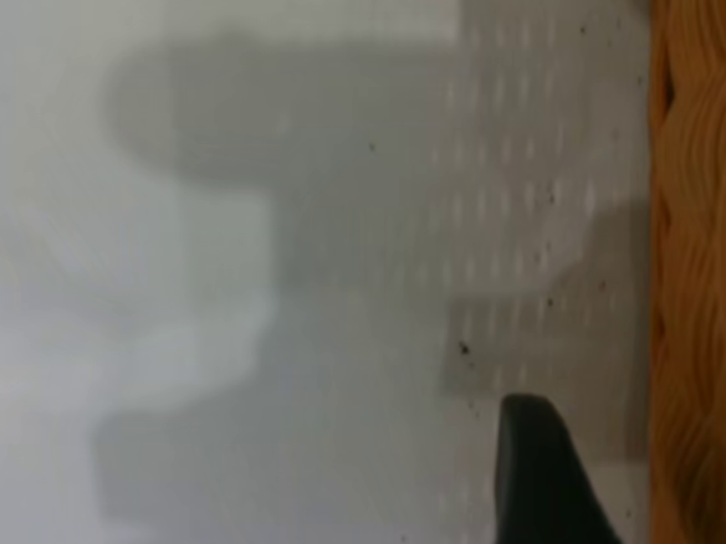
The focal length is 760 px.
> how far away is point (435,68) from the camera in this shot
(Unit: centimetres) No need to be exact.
17 centimetres
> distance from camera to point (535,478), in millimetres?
99 millimetres
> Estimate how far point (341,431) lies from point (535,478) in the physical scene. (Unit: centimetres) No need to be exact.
9 centimetres
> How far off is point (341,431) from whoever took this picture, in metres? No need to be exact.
0.18 metres
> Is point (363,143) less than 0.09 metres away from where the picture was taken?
no
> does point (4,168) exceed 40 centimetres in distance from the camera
no
